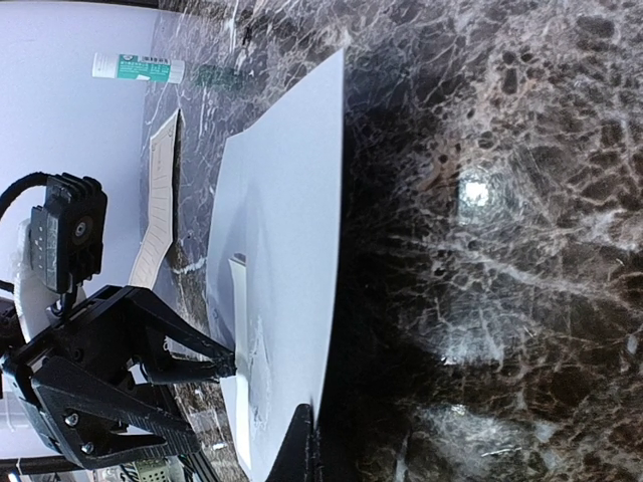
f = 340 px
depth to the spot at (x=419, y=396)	3.2 inches.
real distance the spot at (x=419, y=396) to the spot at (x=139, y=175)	26.1 inches.
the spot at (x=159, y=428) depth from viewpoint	4.9 inches.
